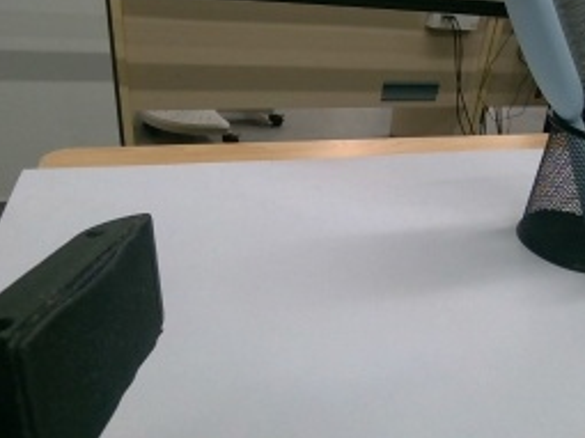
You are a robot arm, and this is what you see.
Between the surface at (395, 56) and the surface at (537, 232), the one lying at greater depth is the surface at (395, 56).
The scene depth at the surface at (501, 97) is 1729 millimetres.
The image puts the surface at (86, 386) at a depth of 72 millimetres.
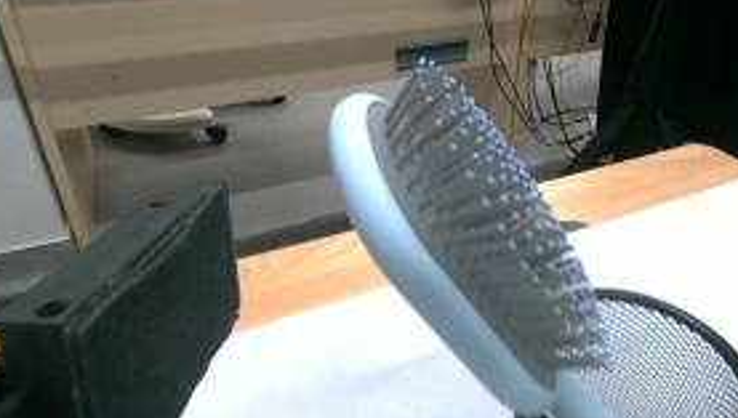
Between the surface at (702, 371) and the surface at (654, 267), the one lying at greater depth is the surface at (654, 267).
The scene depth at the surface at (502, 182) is 147 millimetres.
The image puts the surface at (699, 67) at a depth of 1307 millimetres.
